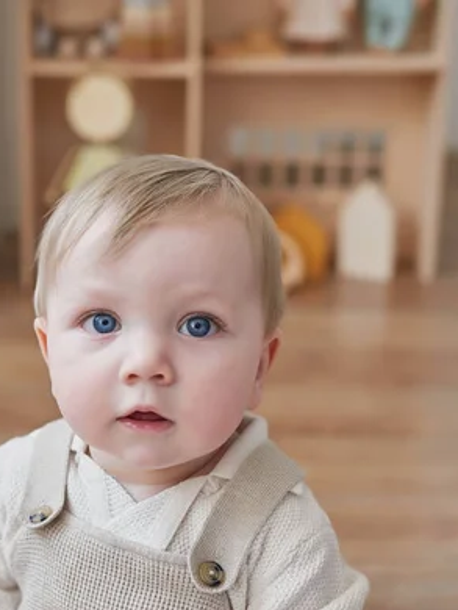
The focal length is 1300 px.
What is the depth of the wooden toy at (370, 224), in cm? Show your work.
Endpoints: (366, 179), (366, 281)
Real span ≈ 16.0 cm
Span in the image = 281 − 179 = 102 px
Distance = focal length × real span ÷ span in the image = 1300 × 16.0 ÷ 102 = 203.9 cm
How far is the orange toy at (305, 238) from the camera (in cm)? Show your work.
Endpoints: (285, 204), (323, 275)
Real span ≈ 12.7 cm
Span in the image = √((323 − 285)² + (275 − 204)²) = 81 px
Distance = focal length × real span ÷ span in the image = 1300 × 12.7 ÷ 81 = 203.8 cm
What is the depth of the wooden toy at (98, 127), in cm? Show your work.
Endpoints: (82, 77), (53, 204)
Real span ≈ 19.2 cm
Span in the image = √((82 − 53)² + (204 − 77)²) = 130 px
Distance = focal length × real span ÷ span in the image = 1300 × 19.2 ÷ 130 = 192.0 cm
